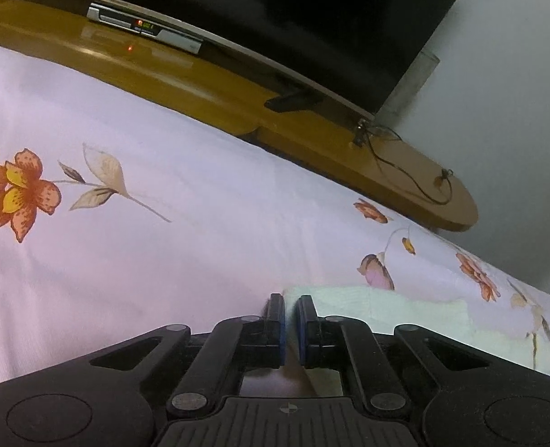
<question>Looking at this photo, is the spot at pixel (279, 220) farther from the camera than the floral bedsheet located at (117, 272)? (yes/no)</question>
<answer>Yes.</answer>
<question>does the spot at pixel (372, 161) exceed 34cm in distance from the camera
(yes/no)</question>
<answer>Yes.</answer>
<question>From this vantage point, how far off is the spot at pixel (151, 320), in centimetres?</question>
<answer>Approx. 11.4cm.</answer>
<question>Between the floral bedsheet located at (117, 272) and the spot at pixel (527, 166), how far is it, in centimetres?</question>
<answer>Approx. 136.5cm.</answer>
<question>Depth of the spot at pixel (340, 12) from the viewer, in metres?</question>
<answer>Approx. 0.557m.</answer>
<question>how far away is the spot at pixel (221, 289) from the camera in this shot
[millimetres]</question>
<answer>Approx. 142mm.</answer>
